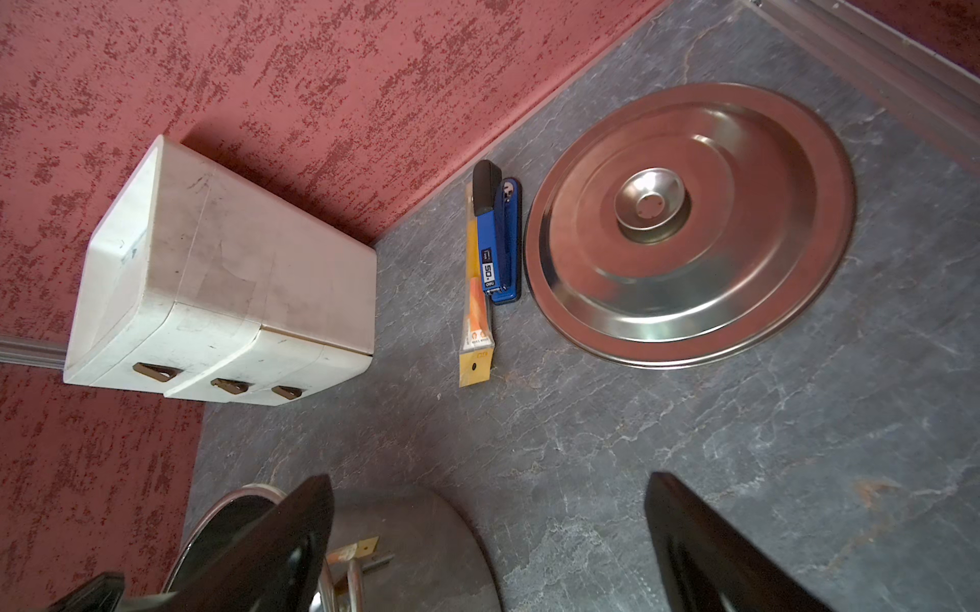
Relative to the gripper, the round steel lid near (x=692, y=218) is on the right.
Along where the gripper points, the separation between its tips and the blue stapler near (x=495, y=194) is 32.7cm.
The forward offset of the round steel lid near (x=692, y=218) from the gripper's fingertips along the gripper's pointing direction is 22.4cm.
Centering the claw on the blue stapler near (x=495, y=194) means moving it 0.9cm to the right and 1.5cm up.
Viewed through the wrist-mounted camera, the round steel lid near (x=692, y=218) is displaced vertically from the gripper's boresight by 1.6cm up.
